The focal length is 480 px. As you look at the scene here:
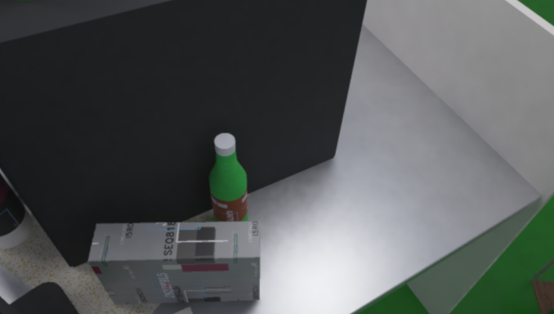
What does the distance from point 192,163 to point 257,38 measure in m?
0.24

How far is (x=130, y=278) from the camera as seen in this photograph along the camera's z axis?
714mm

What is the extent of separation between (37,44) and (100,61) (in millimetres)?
68

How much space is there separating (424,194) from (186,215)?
0.46m

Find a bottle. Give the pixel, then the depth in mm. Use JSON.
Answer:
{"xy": [228, 182], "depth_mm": 753}

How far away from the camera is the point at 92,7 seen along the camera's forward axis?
526 millimetres

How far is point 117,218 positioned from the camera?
78.7 cm

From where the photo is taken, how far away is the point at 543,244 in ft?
5.64

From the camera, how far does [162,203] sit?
2.672 ft

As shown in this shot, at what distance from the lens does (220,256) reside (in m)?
0.68

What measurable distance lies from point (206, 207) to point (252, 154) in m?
0.14

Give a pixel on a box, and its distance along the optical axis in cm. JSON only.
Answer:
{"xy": [177, 262], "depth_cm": 67.7}

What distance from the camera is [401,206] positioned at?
0.92 m

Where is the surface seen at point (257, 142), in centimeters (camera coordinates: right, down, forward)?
(-3.2, -2.4, 81.9)

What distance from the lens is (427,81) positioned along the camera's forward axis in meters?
1.12

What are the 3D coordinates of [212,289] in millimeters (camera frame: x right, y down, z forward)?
(-99, 205, 757)
